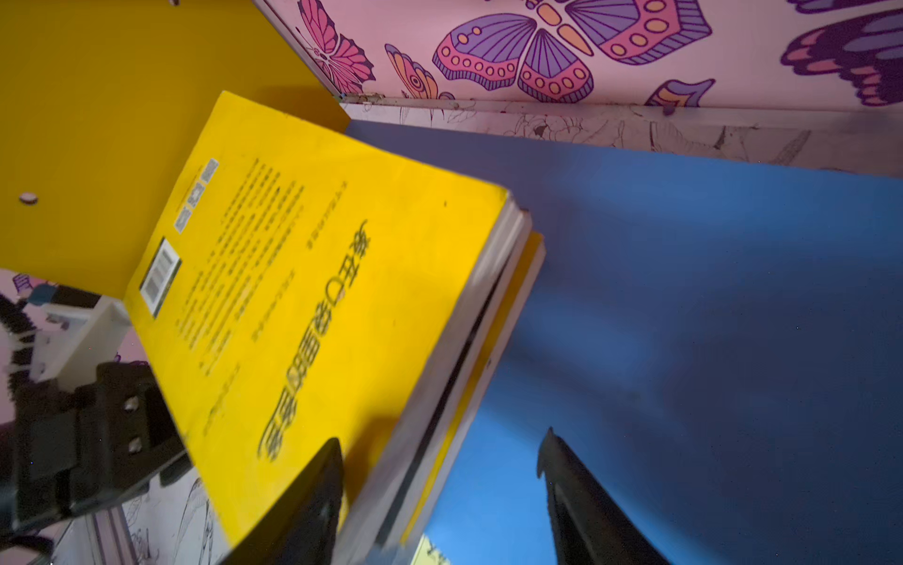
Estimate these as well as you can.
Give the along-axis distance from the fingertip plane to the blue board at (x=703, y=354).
35 mm

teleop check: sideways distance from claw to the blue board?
99 mm to the right

